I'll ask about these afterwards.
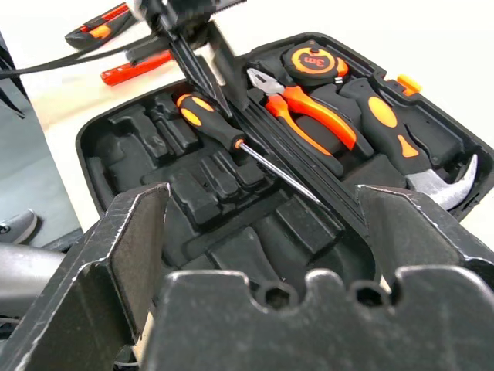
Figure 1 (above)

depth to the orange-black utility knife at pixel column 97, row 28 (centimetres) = 37
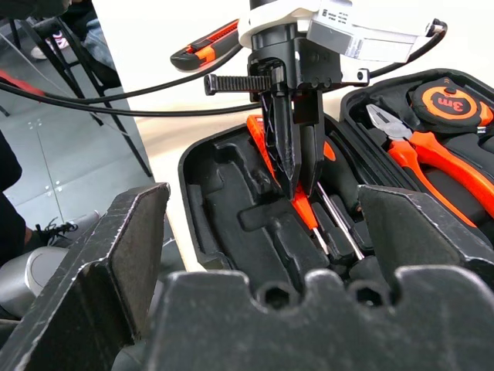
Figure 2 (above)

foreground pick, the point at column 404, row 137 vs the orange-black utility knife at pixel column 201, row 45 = point at column 404, row 137
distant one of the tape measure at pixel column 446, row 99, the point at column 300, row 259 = tape measure at pixel column 446, row 99
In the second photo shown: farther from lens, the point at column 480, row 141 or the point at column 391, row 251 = point at column 480, row 141
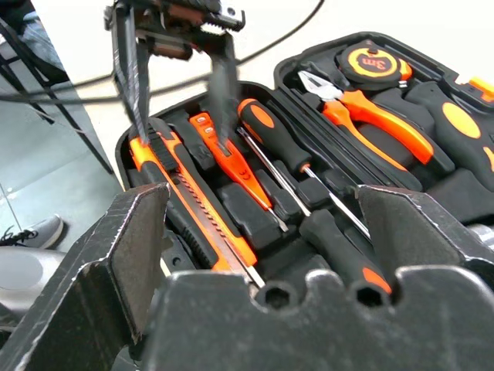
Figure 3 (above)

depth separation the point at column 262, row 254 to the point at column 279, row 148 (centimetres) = 4
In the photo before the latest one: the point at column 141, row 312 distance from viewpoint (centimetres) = 7
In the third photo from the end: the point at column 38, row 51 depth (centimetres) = 40
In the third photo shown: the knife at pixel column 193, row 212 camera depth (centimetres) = 20
